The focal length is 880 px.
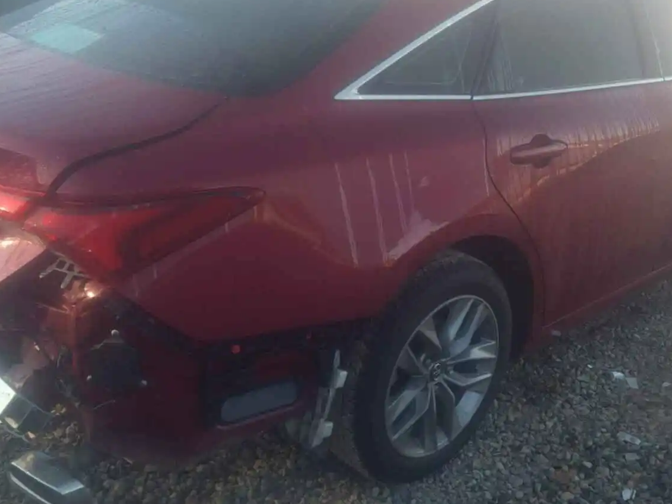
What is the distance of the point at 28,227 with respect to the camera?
2061 millimetres

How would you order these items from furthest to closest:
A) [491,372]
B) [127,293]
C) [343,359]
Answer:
[491,372]
[343,359]
[127,293]

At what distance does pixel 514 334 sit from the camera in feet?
10.2

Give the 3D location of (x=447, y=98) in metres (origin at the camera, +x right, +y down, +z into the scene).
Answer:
(0.34, -0.47, 2.63)

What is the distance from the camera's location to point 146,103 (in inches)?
89.4

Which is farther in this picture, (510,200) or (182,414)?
(510,200)

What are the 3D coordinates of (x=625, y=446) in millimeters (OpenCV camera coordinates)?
(1030, 690, 3136)

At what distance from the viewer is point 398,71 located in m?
2.54

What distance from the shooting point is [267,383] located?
2343 millimetres

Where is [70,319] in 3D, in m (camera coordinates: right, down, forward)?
(-0.62, 0.16, 2.10)

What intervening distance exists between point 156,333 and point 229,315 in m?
0.18

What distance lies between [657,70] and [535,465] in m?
1.58

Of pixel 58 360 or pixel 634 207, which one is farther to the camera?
pixel 634 207

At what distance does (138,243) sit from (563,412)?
1.92m

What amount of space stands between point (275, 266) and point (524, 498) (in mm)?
1264

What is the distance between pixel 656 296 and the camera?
13.9ft

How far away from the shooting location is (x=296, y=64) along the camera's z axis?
2.42 metres

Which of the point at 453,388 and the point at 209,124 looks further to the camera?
the point at 453,388

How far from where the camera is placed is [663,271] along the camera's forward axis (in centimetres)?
363

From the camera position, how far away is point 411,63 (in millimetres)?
2572

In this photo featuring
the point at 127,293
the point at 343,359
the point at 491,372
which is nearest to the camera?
the point at 127,293

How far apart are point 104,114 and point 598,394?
221 cm

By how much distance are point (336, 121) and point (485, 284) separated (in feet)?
2.52
